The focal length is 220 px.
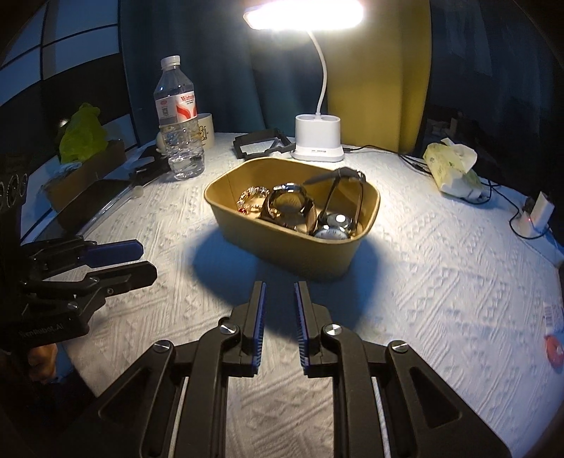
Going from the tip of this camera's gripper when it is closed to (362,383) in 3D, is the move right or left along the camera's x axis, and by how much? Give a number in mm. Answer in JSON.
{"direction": "right", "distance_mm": 24}

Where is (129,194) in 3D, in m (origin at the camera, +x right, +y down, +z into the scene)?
(-0.275, -0.071, 0.322)

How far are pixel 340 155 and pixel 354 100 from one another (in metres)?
0.14

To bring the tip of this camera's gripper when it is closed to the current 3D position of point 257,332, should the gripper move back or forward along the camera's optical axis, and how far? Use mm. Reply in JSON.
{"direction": "back", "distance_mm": 50}

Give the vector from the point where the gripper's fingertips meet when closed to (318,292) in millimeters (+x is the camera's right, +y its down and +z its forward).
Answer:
(32, 14, 49)

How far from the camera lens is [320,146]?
403 mm

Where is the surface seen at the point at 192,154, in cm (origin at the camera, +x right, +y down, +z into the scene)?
(-15.0, -13.5, 33.3)

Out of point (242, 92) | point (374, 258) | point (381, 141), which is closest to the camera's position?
point (374, 258)

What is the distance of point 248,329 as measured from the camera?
81 millimetres

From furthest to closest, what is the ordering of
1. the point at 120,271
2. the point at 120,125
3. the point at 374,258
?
1. the point at 120,125
2. the point at 374,258
3. the point at 120,271

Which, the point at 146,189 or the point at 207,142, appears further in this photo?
the point at 207,142

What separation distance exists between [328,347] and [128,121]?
83.5 centimetres

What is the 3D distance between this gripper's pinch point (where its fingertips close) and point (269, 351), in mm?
53

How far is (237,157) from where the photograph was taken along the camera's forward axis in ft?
1.35

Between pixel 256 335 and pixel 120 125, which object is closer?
pixel 256 335

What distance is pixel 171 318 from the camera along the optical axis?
16.2 cm

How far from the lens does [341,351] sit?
6.6 centimetres

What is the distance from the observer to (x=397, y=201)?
0.908 ft

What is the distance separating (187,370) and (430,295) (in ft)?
0.66

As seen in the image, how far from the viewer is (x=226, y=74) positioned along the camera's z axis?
42.9cm

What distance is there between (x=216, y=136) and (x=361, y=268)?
52.7 centimetres

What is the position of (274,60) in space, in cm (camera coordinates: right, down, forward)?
(-1.1, -38.6, 37.0)

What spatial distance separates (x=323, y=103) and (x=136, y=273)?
1.581 feet

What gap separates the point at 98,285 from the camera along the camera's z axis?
0.323 ft

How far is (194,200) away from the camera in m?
0.30

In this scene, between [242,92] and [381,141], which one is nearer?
[381,141]

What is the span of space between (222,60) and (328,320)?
23.22 inches
